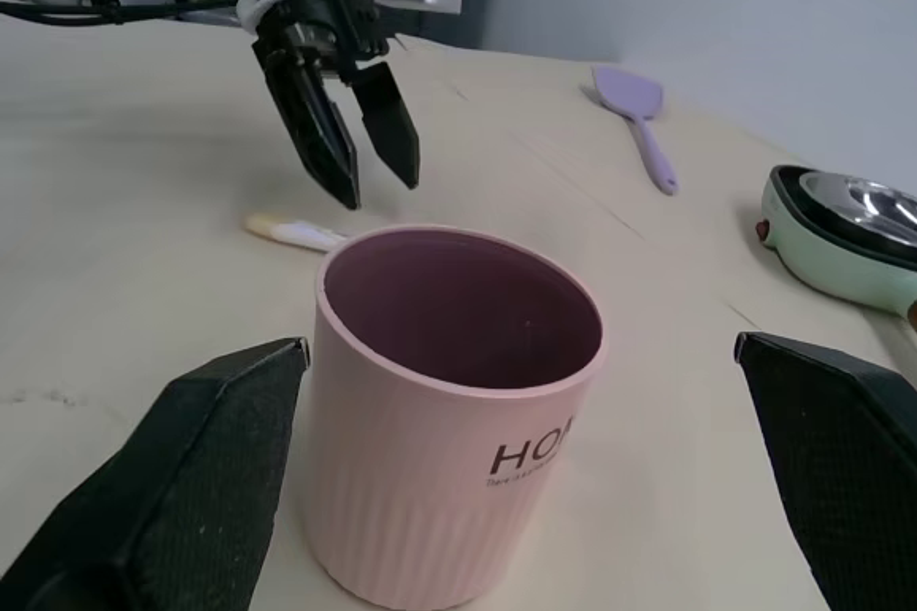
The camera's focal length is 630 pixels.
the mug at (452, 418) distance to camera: 15 centimeters.
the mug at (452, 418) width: 7 centimeters.
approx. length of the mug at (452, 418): 12 centimeters.
